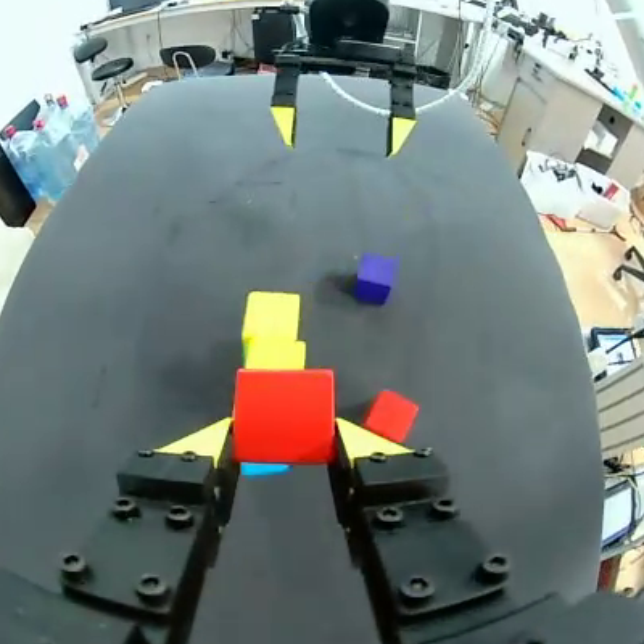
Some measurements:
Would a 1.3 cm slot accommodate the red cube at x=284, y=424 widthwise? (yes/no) No
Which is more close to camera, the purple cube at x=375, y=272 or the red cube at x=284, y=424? red cube
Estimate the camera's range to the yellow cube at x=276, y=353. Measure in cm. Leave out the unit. 18.5
